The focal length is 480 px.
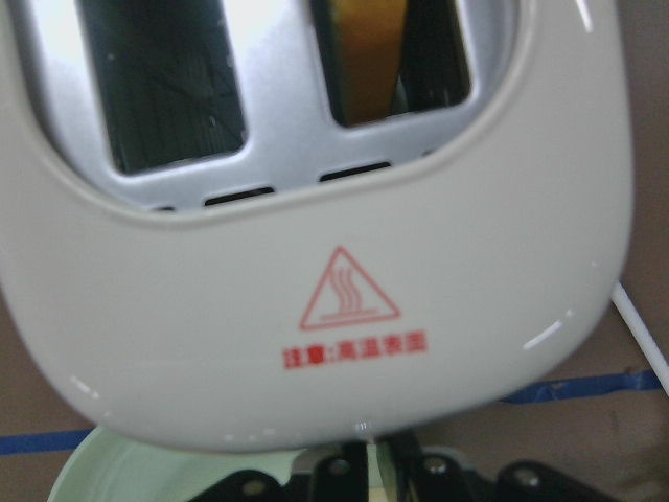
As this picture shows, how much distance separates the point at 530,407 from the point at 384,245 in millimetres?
195

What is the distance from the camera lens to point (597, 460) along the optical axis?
24.0 cm

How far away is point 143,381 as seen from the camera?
0.292 ft

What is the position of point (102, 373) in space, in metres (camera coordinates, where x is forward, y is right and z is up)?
(0.089, -0.044, -0.023)

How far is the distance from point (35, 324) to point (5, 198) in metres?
0.02

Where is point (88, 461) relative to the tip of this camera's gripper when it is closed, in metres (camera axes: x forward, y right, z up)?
(0.072, -0.132, -0.043)

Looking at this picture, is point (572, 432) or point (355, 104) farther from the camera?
point (572, 432)

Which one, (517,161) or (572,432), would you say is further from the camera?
(572,432)

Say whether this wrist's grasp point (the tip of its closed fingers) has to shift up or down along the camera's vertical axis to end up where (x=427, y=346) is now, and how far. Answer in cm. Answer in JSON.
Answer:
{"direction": "up", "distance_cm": 4.2}

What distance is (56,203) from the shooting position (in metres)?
0.09

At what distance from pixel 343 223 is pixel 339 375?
28 millimetres

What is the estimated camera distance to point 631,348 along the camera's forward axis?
23.8 centimetres

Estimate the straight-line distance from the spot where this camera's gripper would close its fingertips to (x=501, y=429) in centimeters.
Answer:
11.2

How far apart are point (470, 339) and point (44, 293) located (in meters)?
0.08

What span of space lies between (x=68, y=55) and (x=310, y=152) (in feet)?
0.16

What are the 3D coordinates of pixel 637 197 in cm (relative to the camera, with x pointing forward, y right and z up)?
(23.5, 14.5, 2.5)

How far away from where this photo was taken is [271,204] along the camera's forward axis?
0.283 ft

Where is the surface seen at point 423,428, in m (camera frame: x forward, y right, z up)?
(0.243, 0.042, -0.091)

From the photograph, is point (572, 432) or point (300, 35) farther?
point (572, 432)

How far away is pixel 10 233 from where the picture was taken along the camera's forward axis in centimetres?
8.8

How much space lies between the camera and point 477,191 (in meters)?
0.09

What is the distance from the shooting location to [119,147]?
0.306 ft

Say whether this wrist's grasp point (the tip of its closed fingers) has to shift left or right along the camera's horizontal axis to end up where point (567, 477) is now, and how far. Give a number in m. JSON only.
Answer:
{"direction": "right", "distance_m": 0.039}

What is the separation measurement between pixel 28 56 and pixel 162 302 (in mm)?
52

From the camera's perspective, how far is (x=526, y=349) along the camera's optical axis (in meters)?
0.09
